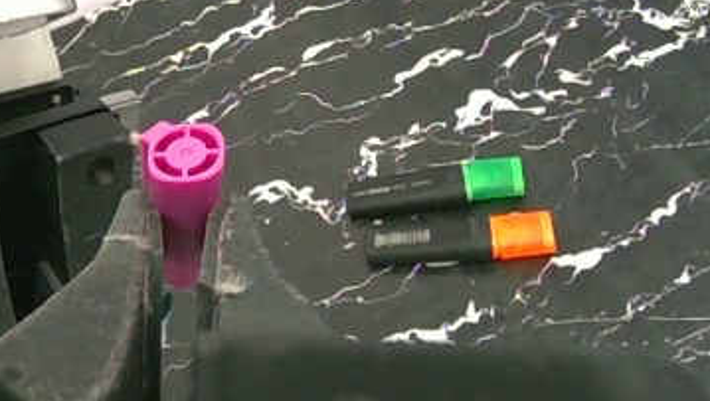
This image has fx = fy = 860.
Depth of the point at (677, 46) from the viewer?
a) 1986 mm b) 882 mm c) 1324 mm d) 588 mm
d) 588 mm
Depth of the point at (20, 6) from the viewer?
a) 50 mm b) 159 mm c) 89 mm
b) 159 mm
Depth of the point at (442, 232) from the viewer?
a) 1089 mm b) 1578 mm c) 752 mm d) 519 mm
d) 519 mm
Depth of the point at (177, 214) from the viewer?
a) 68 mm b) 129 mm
b) 129 mm
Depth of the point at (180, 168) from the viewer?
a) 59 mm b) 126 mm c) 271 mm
b) 126 mm
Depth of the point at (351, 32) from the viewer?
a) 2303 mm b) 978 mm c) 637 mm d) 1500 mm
c) 637 mm
